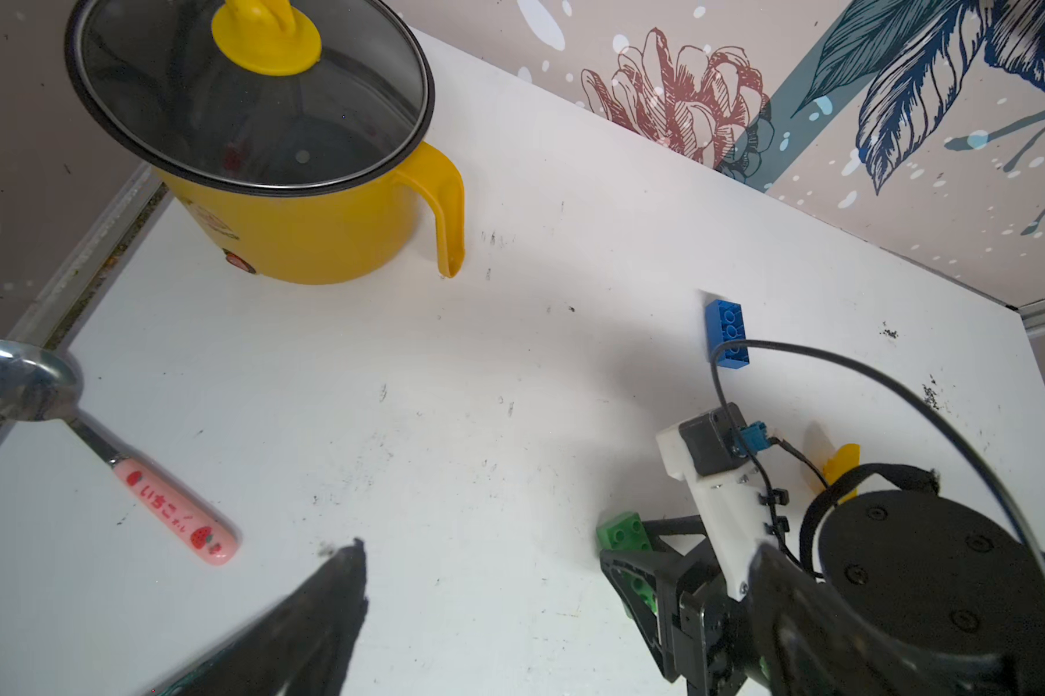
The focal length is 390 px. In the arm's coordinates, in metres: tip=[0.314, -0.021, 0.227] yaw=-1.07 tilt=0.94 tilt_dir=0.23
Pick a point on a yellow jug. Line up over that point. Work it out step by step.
Yellow jug: pixel (272, 103)
Going straight down, the gripper lands at: (451, 539)
Offset right in the picture: about -0.129 m
Offset up in the picture: about 0.199 m
Picture right, in the arm's axes = (cos(yaw), sin(yaw)) = (cos(-1.07), sin(-1.07)) = (0.480, -0.877)
Picture up, in the arm's axes = (-sin(yaw), cos(yaw)) = (0.877, 0.480)
Move = offset right * picture right + offset up * picture up = -0.129 * (0.480, -0.877) + 0.199 * (0.877, 0.480) = (0.113, 0.209) m
Target = tip + move = (0.314, -0.021) + (0.113, 0.209) = (0.427, 0.188) m
Distance to move = sqrt(0.113^2 + 0.209^2) = 0.238 m
Lined up to begin with (within 0.02 m)? 0.238 >= 0.02, so no
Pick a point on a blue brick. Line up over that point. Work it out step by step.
Blue brick: pixel (722, 313)
Going straight down, the gripper lands at: (451, 539)
Offset right in the picture: about 0.258 m
Offset up in the picture: about 0.203 m
Picture right, in the arm's axes = (cos(yaw), sin(yaw)) = (cos(-1.07), sin(-1.07)) = (0.480, -0.877)
Picture up, in the arm's axes = (-sin(yaw), cos(yaw)) = (0.877, 0.480)
Move = offset right * picture right + offset up * picture up = 0.258 * (0.480, -0.877) + 0.203 * (0.877, 0.480) = (0.302, -0.129) m
Target = tip + move = (0.314, -0.021) + (0.302, -0.129) = (0.616, -0.150) m
Distance to move = sqrt(0.302^2 + (-0.129)^2) = 0.328 m
Lined up to begin with (within 0.02 m)? 0.328 >= 0.02, so no
